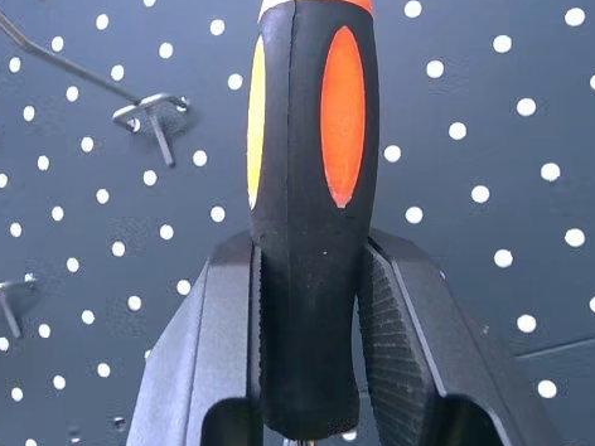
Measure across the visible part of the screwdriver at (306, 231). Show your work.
True size ≈ 2.0 cm
Opposite edges: (251, 230), (367, 233)
Apparent size = √((367 - 251)² + (233 - 230)²) = 116 px
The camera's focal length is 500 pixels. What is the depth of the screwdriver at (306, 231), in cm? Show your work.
Depth = focal length × true size / apparent size = 500 × 2.0 / 116 = 8.6 cm
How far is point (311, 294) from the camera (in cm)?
8.2
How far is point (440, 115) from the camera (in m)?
0.18
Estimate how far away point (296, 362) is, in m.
0.08
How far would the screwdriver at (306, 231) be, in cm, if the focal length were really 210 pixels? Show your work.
Depth = focal length × true size / apparent size = 210 × 2.0 / 116 = 3.6 cm
